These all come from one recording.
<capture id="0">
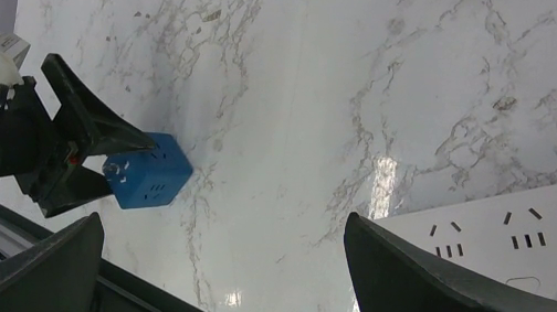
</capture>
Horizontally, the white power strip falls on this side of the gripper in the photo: right
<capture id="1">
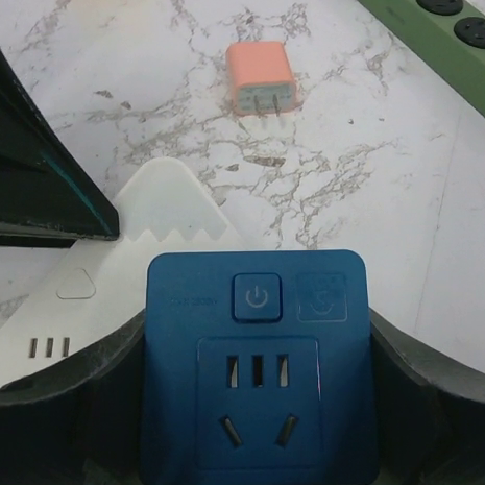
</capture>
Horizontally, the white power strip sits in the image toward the left.
